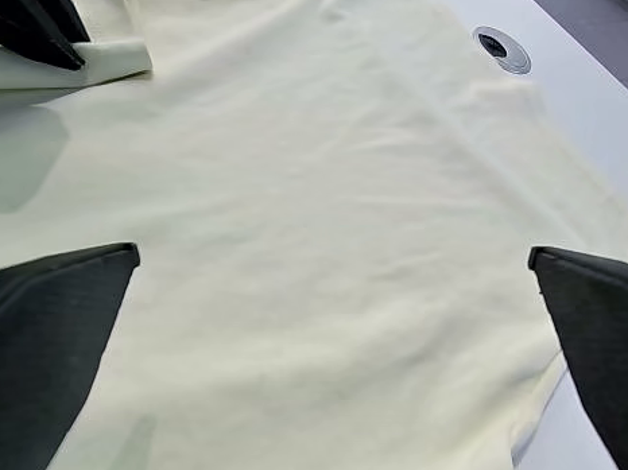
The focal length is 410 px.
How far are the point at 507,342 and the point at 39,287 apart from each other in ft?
0.59

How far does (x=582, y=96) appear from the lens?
0.34 metres

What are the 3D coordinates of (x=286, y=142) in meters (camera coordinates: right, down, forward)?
(-0.014, -0.047, 0.208)

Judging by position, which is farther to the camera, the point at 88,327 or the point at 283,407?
the point at 283,407

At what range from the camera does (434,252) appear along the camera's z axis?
200mm

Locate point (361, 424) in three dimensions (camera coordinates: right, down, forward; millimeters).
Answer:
(17, 68, 147)

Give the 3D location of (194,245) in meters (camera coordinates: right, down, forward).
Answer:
(-0.047, 0.004, 0.164)

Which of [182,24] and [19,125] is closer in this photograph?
[19,125]

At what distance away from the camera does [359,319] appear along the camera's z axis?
0.552ft

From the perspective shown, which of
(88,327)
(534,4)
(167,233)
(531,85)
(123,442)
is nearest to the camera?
(88,327)

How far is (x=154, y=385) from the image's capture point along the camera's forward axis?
13.5 centimetres

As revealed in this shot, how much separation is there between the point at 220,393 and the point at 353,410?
0.156 feet

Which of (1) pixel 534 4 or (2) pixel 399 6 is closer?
(2) pixel 399 6

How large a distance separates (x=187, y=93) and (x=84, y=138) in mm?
53

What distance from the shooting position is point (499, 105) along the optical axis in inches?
11.48

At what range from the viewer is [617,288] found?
0.216 feet

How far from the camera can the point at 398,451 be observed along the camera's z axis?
0.14m

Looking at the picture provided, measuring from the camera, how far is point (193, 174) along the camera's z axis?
7.14 inches

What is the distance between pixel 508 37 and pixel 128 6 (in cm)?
31.3

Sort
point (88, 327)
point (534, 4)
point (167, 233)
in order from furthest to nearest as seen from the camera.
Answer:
point (534, 4)
point (167, 233)
point (88, 327)

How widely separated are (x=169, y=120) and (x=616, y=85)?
16.35 inches

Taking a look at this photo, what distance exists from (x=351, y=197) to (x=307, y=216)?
0.03m

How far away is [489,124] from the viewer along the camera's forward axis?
0.902ft
